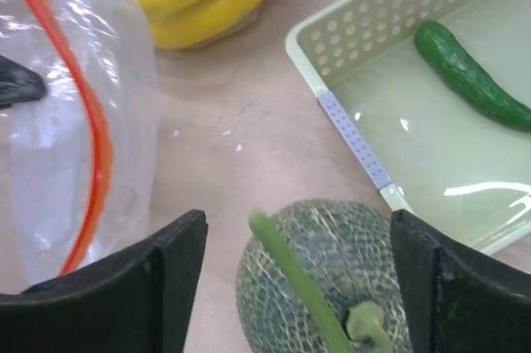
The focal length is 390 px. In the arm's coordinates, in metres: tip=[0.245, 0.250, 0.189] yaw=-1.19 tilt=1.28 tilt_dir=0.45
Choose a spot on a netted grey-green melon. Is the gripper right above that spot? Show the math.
Netted grey-green melon: at (282, 323)
Where the gripper would land: (348, 276)
Offset right in the image ≈ -0.022 m
Offset up in the image ≈ -0.038 m
Image right, in the arm's axes = (cos(yaw), sin(yaw)) = (cos(-1.19), sin(-1.19)) = (0.372, -0.928)
Image up, in the arm's axes = (-sin(yaw), cos(yaw)) = (0.928, 0.372)
Move = offset right · image right + offset up · image up = -0.022 · (0.372, -0.928) + (-0.038) · (0.928, 0.372) = (-0.043, 0.006) m
Target = tip + move = (0.245, 0.250) + (-0.043, 0.006) = (0.202, 0.256) m
Distance to move = √((-0.043)² + 0.006²) = 0.043 m
Lined up (within 0.02 m)? 0.043 ≥ 0.02, so no
